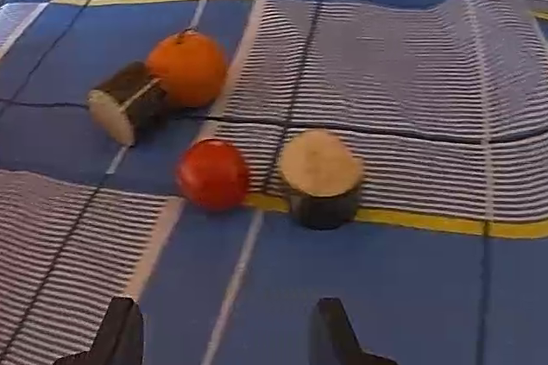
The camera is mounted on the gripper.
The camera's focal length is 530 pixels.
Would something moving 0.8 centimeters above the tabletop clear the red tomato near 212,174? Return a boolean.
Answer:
False
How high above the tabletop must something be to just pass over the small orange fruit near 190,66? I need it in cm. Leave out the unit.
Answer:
3.0
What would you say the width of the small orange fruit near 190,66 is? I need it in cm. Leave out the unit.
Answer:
3.6
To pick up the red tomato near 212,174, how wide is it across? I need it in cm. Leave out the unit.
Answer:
2.9
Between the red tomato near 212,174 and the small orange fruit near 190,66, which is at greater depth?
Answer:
small orange fruit
